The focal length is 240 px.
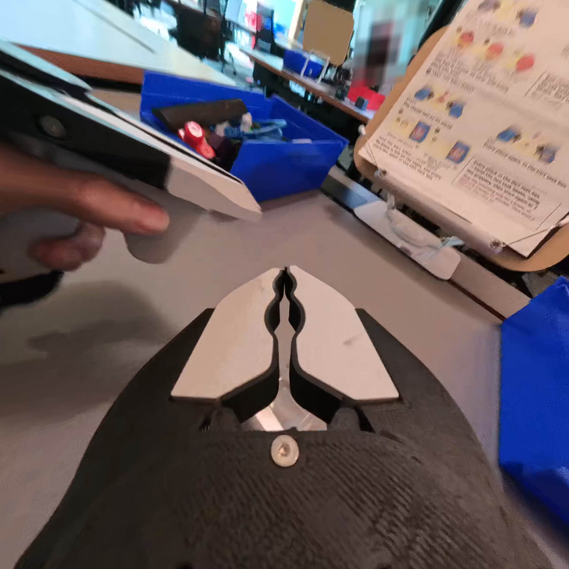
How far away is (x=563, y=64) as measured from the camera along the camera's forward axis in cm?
30.7

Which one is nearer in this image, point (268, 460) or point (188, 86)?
point (268, 460)

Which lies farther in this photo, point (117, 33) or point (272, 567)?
point (117, 33)

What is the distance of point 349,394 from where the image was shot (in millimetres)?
65

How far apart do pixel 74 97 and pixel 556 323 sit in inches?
18.57

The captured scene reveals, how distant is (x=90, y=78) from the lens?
19.07 inches

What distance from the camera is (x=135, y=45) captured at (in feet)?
2.087

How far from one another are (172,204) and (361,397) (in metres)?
0.113

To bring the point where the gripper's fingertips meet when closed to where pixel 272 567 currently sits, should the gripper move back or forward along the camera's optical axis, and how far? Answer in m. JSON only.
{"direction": "back", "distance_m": 0.108}

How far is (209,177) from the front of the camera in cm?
11.1

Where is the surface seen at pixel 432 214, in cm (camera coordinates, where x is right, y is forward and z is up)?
(22.7, 36.5, 10.8)

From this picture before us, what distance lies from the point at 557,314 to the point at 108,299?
0.494 m

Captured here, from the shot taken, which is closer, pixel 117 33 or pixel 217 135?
pixel 217 135

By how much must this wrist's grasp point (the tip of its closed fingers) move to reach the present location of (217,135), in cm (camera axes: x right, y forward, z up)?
(-9.6, 19.7, 20.5)

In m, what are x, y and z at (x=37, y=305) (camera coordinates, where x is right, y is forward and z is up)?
(-0.192, 0.185, -0.016)

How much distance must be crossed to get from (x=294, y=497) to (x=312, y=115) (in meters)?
2.132

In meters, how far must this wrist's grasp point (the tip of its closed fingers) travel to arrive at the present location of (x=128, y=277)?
0.171

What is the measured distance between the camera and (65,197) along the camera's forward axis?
0.094 metres

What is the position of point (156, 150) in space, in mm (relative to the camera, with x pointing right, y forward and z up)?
(-50, 93, 52)

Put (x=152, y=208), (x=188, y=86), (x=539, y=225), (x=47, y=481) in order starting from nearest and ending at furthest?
(x=152, y=208) < (x=47, y=481) < (x=539, y=225) < (x=188, y=86)

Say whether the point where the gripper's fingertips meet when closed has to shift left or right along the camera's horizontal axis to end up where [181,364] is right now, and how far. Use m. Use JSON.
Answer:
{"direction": "left", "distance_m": 0.031}

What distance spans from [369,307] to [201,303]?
0.211 m

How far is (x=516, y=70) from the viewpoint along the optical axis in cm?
32.3

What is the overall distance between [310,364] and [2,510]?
17.9cm

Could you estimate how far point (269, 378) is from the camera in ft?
0.232

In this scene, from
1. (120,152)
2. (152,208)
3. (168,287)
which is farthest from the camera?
(168,287)

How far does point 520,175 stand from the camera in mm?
328
